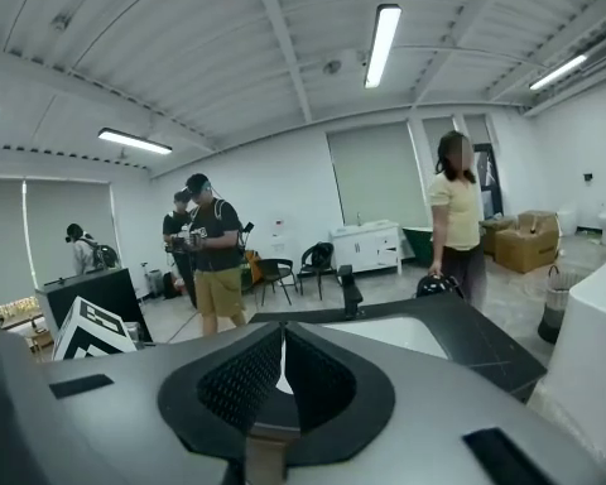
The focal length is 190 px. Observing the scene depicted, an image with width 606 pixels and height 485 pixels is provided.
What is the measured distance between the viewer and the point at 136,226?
10.467 feet

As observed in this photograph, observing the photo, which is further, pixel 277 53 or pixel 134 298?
pixel 277 53

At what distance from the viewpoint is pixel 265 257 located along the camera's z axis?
11.215 feet

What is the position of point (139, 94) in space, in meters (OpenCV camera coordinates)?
(-1.813, -1.637, 1.322)

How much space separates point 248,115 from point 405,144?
9.036 feet

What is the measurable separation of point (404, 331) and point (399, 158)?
3.318m

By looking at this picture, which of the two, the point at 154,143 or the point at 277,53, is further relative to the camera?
the point at 154,143

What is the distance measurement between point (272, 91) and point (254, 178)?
5.008 ft

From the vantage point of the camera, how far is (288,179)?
3.180 m

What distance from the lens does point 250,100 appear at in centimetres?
215.1

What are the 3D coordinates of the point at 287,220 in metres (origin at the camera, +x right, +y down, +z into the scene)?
(-0.273, -0.382, 3.282)

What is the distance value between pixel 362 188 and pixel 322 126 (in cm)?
129.5

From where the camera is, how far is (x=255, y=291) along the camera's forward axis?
3.109 meters

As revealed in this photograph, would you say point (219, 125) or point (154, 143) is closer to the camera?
point (154, 143)

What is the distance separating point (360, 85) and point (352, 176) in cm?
145.4

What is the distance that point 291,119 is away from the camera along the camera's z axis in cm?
283.3

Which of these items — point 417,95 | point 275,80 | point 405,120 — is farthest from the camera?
point 405,120

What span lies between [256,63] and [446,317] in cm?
252.2

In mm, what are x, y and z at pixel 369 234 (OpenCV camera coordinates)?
(959, -110, 2700)

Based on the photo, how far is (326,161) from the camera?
120.96 inches

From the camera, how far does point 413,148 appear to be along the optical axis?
295.0 cm

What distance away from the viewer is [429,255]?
8.372ft

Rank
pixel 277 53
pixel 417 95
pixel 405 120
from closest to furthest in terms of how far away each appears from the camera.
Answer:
pixel 277 53
pixel 417 95
pixel 405 120
